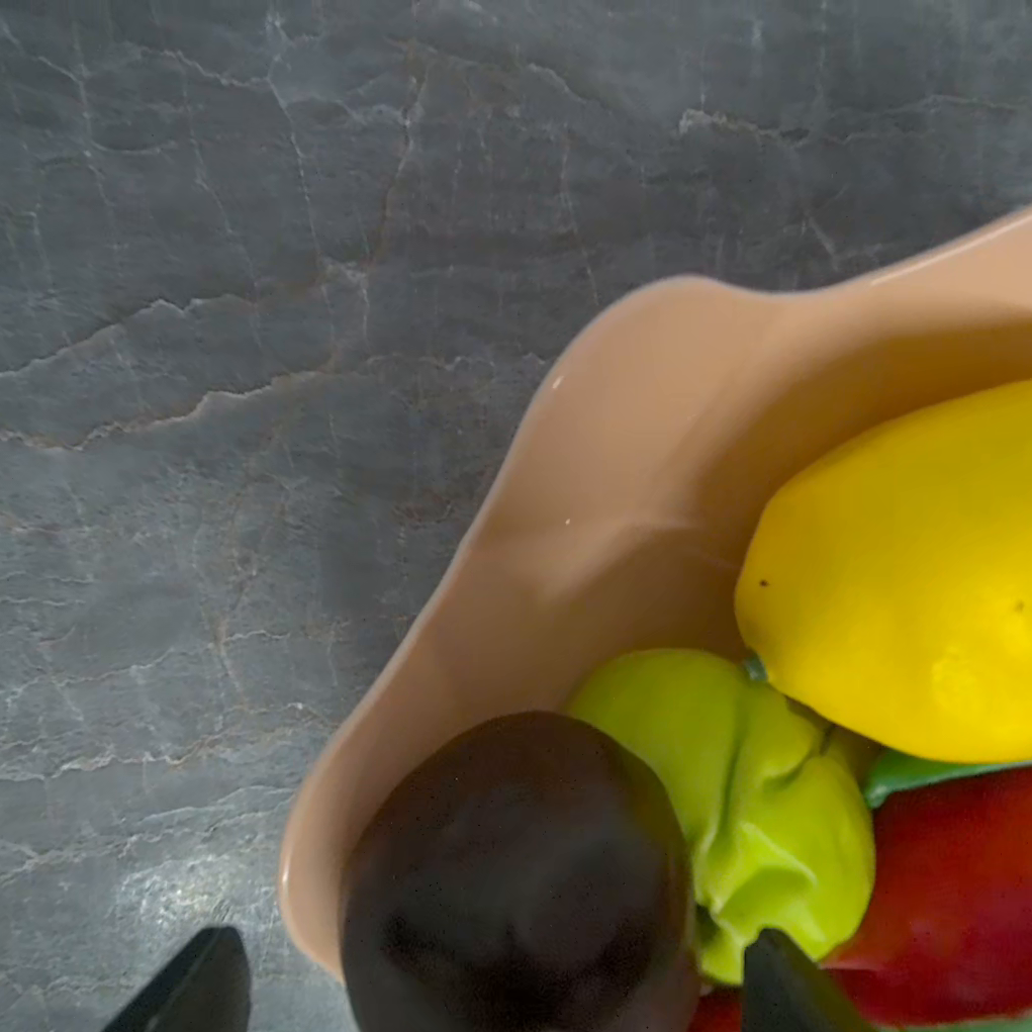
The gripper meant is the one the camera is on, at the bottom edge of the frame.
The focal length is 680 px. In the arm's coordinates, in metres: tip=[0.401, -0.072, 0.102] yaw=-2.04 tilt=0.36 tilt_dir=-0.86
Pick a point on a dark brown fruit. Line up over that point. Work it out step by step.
Dark brown fruit: pixel (511, 893)
Spot straight below the gripper: (476, 963)
Error right in the image ~ 0.006 m
Error up in the image ~ 0.009 m
Image right, in the arm's axes = (cos(yaw), sin(yaw)) = (cos(-2.04), sin(-2.04)) = (-0.452, -0.892)
Image up, in the arm's axes = (-sin(yaw), cos(yaw)) = (0.892, -0.452)
Move = error right * image right + error up * image up = 0.006 * (-0.452, -0.892) + 0.009 * (0.892, -0.452) = (0.005, -0.009) m
New position = tip + move = (0.401, -0.072) + (0.005, -0.009) = (0.406, -0.081) m
Length of the move = sqrt(0.005**2 + (-0.009)**2) = 0.010 m
Lined up already (within 0.02 m)? 0.010 < 0.02, so yes
